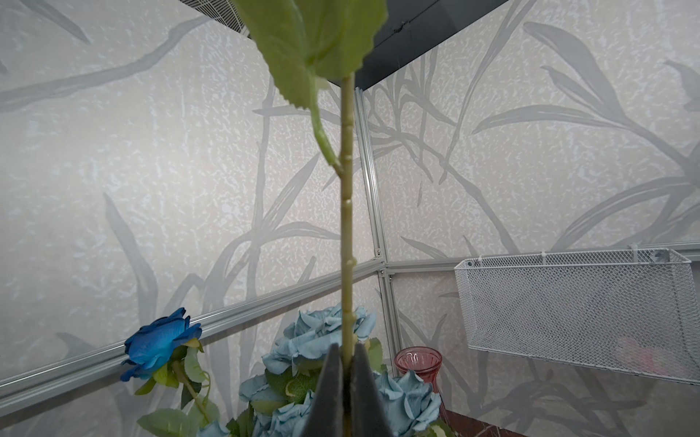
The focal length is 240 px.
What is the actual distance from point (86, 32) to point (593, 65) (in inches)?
35.31

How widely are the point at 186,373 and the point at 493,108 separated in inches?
30.01

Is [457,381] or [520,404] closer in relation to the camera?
[520,404]

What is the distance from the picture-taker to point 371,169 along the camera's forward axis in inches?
33.01

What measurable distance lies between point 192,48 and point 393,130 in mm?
553

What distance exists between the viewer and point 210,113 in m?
0.48

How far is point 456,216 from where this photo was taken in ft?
2.26

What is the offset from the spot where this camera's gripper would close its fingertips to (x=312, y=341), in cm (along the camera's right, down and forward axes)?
(-2.8, 4.1, 10.1)

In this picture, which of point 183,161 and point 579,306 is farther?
point 579,306

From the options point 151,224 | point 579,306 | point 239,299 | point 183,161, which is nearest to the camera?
point 151,224

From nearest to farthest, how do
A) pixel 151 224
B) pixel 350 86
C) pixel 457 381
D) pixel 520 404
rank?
1. pixel 350 86
2. pixel 151 224
3. pixel 520 404
4. pixel 457 381

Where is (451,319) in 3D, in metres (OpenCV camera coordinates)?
(0.296, 0.275, 0.708)

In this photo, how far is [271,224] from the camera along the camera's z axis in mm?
552

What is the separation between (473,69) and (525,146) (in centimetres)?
23.4

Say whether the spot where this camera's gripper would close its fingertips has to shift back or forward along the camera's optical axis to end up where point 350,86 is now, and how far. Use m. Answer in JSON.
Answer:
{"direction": "back", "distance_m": 0.022}

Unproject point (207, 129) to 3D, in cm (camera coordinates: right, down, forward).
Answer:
(-27.3, -16.0, 47.2)

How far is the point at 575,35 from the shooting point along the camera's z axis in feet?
1.69

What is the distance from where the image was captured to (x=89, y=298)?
12.86 inches

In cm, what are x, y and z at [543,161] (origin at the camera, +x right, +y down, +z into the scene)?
(44.5, -12.0, 56.0)

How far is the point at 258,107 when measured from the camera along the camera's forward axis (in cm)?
56.4

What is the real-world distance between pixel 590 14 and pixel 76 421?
1.06 metres

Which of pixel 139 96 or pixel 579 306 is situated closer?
pixel 139 96

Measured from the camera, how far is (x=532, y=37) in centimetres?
56.2

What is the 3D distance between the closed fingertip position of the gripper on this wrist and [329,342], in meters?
0.10

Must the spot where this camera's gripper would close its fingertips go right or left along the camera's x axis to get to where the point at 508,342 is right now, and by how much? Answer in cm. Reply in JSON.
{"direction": "right", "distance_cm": 35.8}

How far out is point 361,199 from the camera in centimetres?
81.3

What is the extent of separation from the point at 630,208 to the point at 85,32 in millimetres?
973
